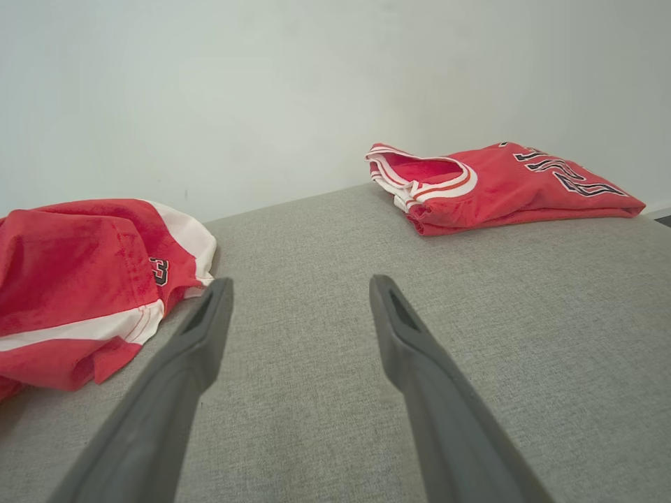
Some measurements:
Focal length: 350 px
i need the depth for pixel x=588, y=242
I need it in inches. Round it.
Around 11in

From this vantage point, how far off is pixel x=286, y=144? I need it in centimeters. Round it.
Around 58cm

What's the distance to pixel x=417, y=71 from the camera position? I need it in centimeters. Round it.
Around 57cm

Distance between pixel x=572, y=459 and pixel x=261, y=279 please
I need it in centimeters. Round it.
Around 22cm

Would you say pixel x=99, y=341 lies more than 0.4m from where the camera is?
Nope

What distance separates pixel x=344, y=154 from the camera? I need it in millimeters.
Around 606mm

